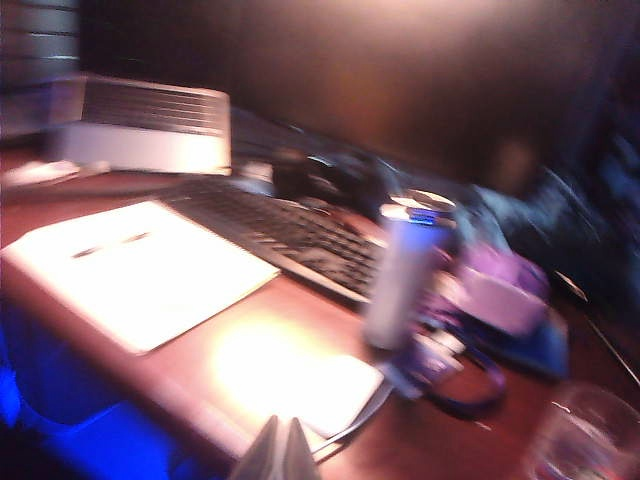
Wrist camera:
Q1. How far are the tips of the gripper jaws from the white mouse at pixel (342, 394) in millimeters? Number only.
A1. 407

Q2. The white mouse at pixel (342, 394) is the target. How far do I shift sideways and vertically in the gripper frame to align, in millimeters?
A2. right: 21 / down: 296

